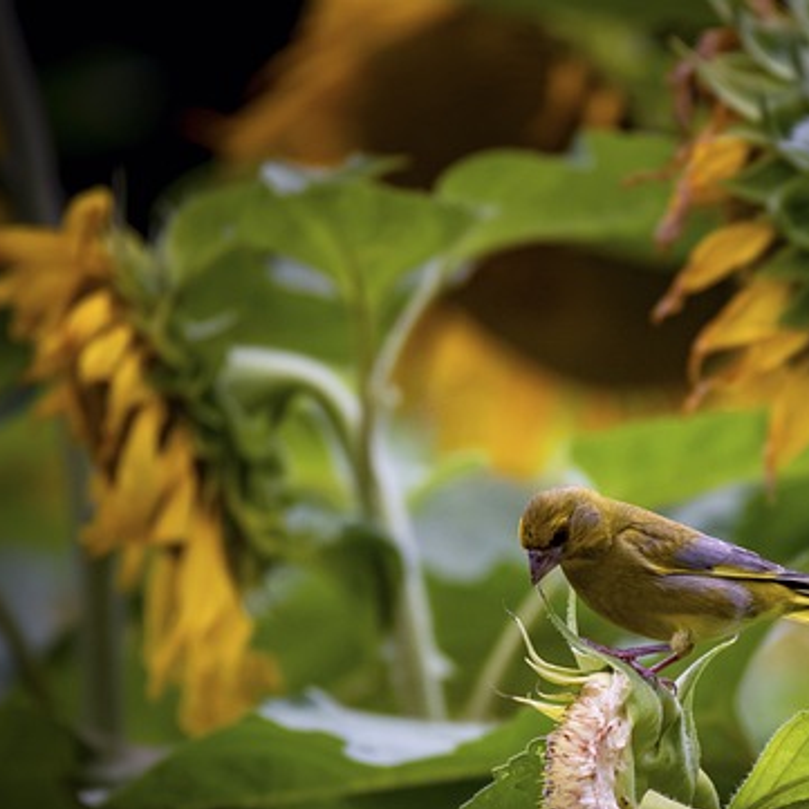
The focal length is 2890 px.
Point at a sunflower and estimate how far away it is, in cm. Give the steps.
Location: (133, 449)
Edge pixels: (39, 229), (240, 713)
Size in the image = √((240 − 39)² + (713 − 229)²) = 524 px
Real size ≈ 24.9 cm
Distance = focal length × real size / size in the image = 2890 × 24.9 / 524 = 137.3 cm
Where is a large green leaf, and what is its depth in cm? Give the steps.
Location: (319, 758)
Edge pixels: (113, 798), (543, 731)
Size in the image = √((543 − 113)² + (798 − 731)²) = 435 px
Real size ≈ 18.7 cm
Distance = focal length × real size / size in the image = 2890 × 18.7 / 435 = 124.2 cm
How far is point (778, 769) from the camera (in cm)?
102.3
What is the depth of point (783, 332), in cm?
121.4
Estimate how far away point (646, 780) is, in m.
0.994
